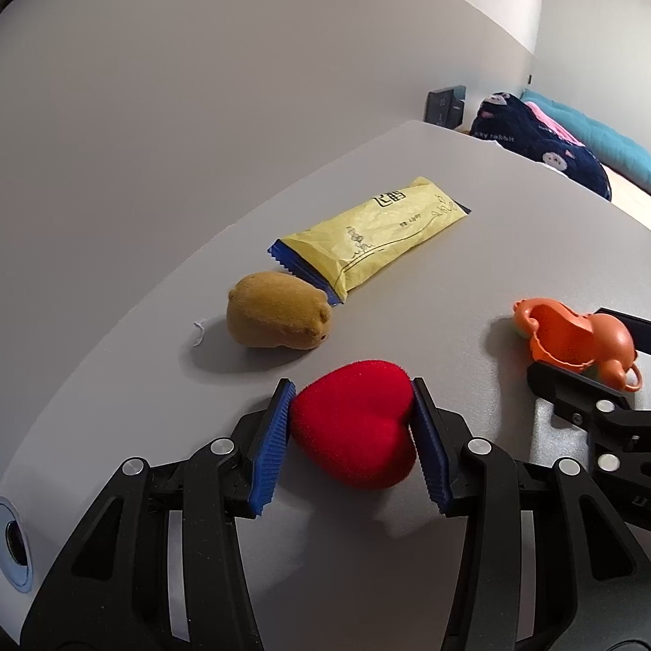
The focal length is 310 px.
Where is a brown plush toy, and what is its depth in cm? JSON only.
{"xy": [276, 318], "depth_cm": 11.8}
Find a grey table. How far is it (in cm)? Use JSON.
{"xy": [502, 241], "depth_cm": 20.0}
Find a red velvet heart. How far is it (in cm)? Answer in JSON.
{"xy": [354, 431], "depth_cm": 9.7}
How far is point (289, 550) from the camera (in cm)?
9.1
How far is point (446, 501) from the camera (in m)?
0.063
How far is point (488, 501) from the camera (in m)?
0.056
